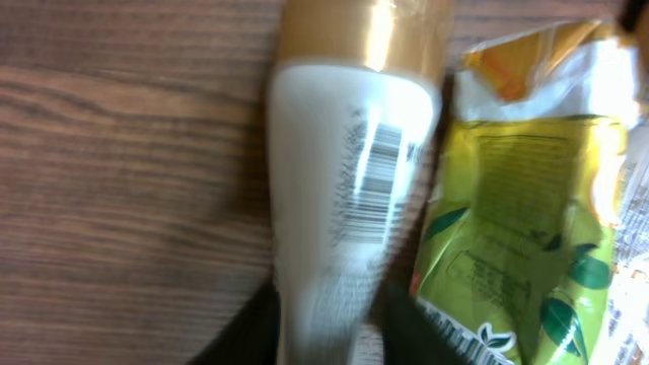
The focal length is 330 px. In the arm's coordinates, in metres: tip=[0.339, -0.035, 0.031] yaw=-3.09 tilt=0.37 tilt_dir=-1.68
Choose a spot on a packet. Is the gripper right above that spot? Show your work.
Packet: pixel (512, 277)
Going straight down, the gripper lands at: (322, 300)
Offset right in the image ≈ 0.052 m
Offset up in the image ≈ 0.009 m
Image right, in the arm's axes = (cos(yaw), sin(yaw)) = (cos(-3.09), sin(-3.09)) = (-0.999, -0.052)
Image up, in the arm's axes = (-sin(yaw), cos(yaw)) = (0.052, -0.999)
Move = offset right × image right + offset up × image up = 0.052 × (-0.999, -0.052) + 0.009 × (0.052, -0.999) = (-0.051, -0.012) m
New position = tip + move = (0.339, -0.035) + (-0.051, -0.012) = (0.288, -0.047) m
Length of the move = √((-0.051)² + (-0.012)²) = 0.052 m
Lined up (within 0.02 m)? 0.052 ≥ 0.02, so no
